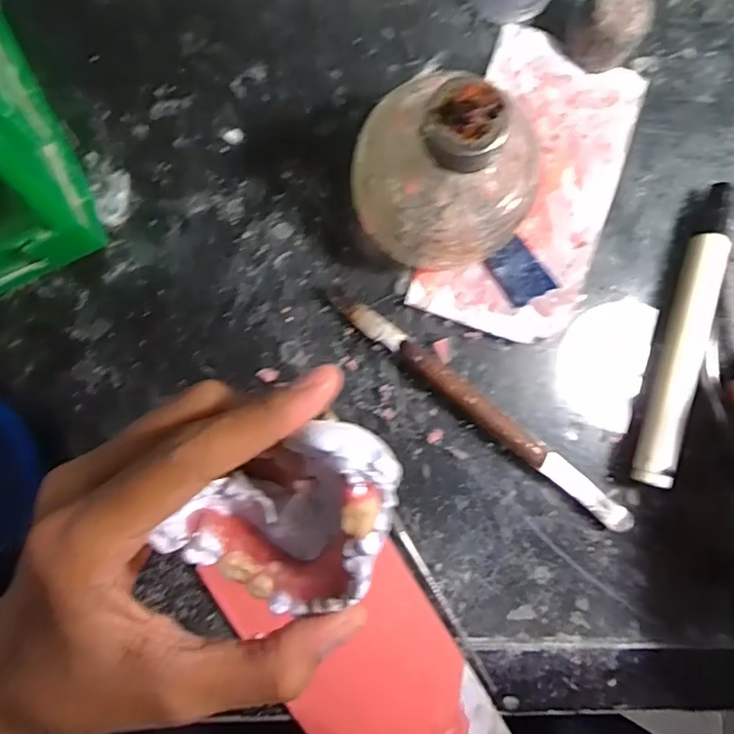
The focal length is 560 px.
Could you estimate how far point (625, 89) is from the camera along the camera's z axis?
271 millimetres

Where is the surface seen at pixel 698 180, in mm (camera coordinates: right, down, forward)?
(164, -92, 275)

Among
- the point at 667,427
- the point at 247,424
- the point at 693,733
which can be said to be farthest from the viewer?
the point at 693,733

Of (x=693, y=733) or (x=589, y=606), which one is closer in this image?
(x=589, y=606)

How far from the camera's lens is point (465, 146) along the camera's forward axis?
0.630ft

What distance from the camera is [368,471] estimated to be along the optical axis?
0.146 m

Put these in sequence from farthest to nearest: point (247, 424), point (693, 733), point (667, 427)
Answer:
1. point (693, 733)
2. point (667, 427)
3. point (247, 424)

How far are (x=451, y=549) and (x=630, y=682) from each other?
107mm

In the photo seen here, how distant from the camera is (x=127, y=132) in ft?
0.838

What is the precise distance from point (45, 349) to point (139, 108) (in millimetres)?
117

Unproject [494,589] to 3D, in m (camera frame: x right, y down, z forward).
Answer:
(0.059, 0.103, 0.263)

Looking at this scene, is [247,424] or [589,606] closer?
[247,424]

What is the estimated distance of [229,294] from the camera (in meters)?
0.259

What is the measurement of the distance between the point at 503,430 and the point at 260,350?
117 mm

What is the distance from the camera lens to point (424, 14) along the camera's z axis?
0.880ft

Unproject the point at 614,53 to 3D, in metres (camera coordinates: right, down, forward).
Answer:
(0.114, -0.144, 0.255)

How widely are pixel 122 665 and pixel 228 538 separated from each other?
1.65 inches

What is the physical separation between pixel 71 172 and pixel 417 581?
23.6cm

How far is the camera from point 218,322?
0.258m

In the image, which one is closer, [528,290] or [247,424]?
[247,424]

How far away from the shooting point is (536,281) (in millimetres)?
261

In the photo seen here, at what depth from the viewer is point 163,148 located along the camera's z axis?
0.842ft

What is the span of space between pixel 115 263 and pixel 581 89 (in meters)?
0.235
